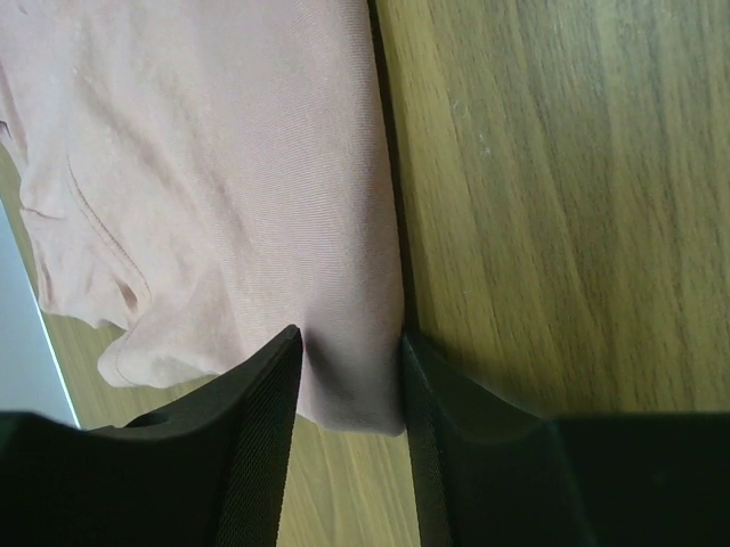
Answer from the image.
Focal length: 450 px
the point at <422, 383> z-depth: 9.4 centimetres.
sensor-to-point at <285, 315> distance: 16.0 centimetres.
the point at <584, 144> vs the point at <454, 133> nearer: The point at <584, 144>.
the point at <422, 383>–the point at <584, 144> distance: 6.6 centimetres.
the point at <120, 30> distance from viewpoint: 19.6 centimetres.
